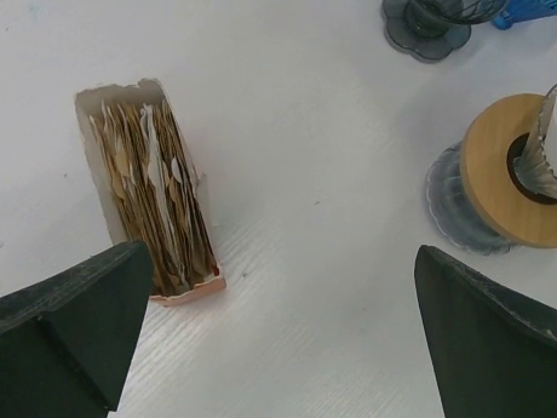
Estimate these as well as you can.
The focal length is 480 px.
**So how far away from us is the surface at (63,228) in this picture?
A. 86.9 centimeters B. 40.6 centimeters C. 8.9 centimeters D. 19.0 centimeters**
B

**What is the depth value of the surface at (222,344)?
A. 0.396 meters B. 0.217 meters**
A

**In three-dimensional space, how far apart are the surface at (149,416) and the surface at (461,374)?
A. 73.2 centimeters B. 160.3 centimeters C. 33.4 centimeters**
C

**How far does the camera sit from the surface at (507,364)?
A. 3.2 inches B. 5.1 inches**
A

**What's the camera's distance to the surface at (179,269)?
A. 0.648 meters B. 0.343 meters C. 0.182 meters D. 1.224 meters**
B

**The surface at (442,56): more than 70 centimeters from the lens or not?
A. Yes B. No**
B

